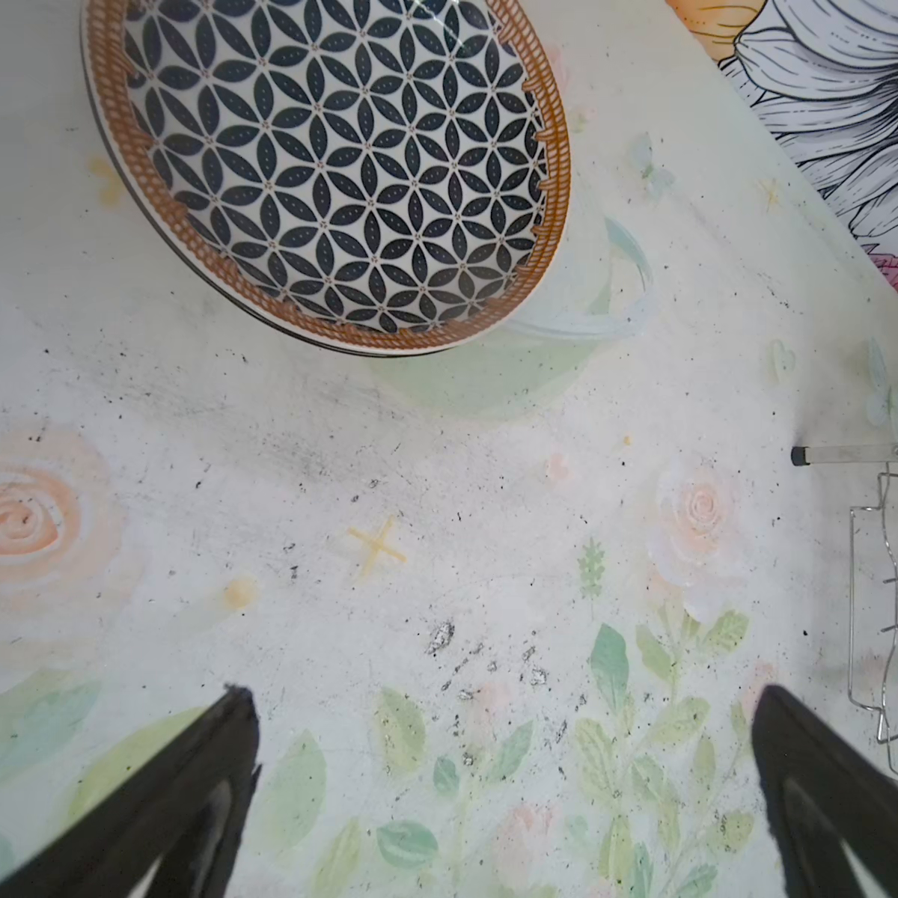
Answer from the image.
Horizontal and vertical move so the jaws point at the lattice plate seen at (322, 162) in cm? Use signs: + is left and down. [+8.3, -8.7]
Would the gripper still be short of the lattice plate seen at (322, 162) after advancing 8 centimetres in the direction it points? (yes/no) yes
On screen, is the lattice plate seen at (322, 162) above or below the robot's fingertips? above
